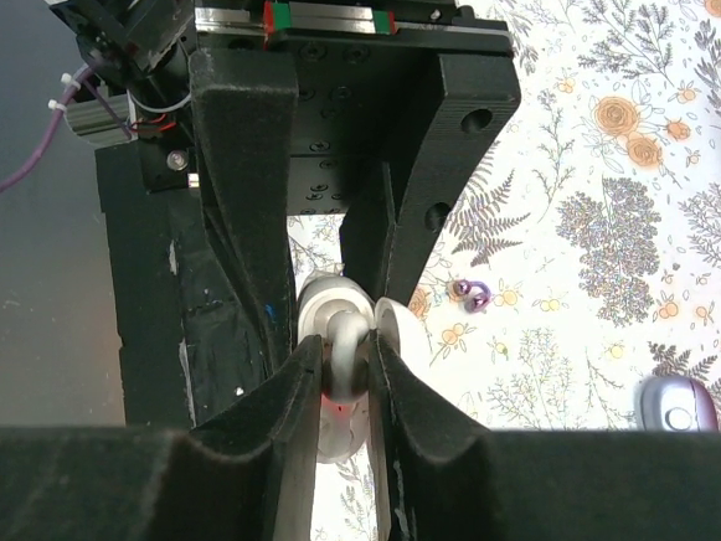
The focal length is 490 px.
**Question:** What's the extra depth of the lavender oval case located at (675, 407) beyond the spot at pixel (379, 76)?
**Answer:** I'd say 23.7 cm.

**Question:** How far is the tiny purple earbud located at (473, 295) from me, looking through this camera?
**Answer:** Around 40.7 cm.

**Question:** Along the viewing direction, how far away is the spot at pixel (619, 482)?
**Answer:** The camera is 3.2 cm from the spot at pixel (619, 482).

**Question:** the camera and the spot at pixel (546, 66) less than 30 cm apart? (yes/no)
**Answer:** No

